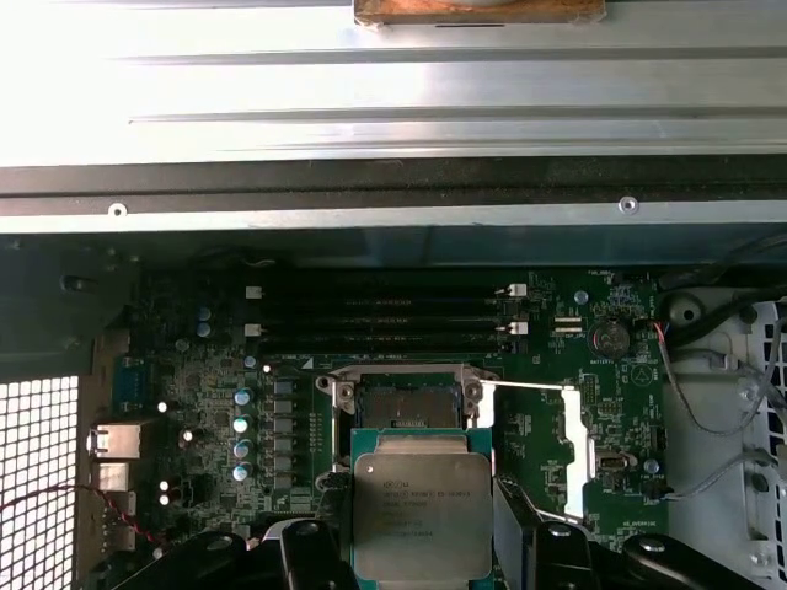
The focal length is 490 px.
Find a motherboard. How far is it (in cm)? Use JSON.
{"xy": [250, 375], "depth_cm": 27.5}
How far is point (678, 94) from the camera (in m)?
0.299
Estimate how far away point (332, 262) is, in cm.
27.1
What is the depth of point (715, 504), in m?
0.280
